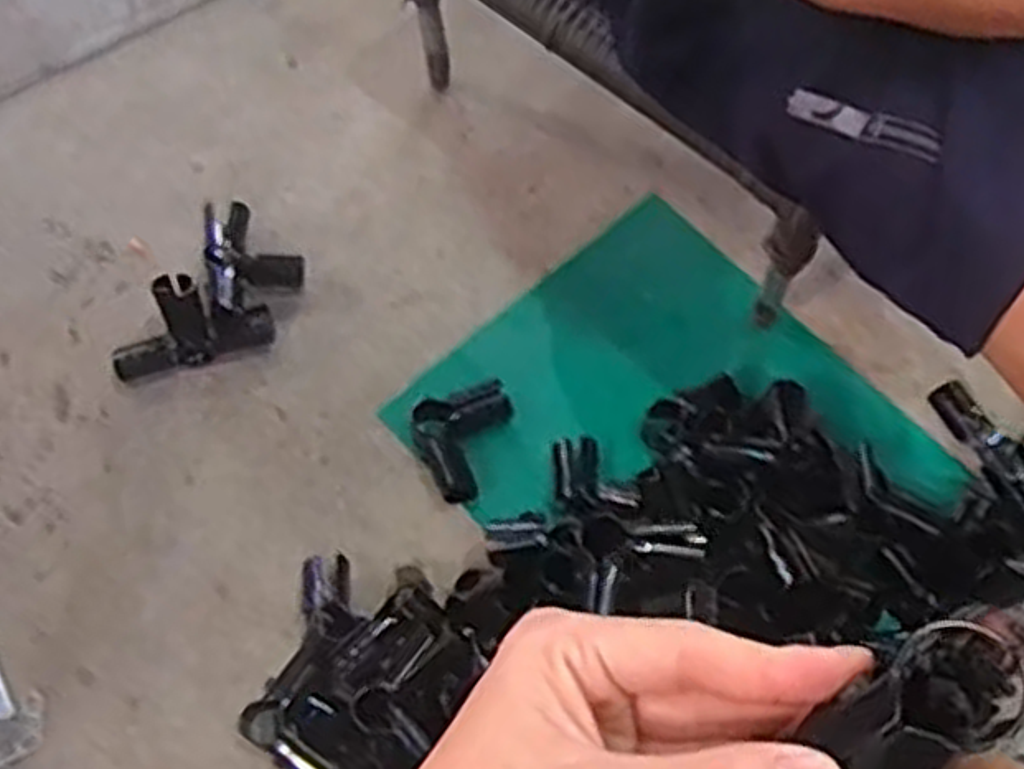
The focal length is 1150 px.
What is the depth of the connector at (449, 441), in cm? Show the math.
Edge pixels: (462, 388), (461, 506)
Real size ≈ 9.1 cm
Size in the image = √((462 − 461)² + (506 − 388)²) = 118 px
Distance from the camera = focal length × real size ÷ size in the image = 1150 × 9.1 ÷ 118 = 88.7 cm
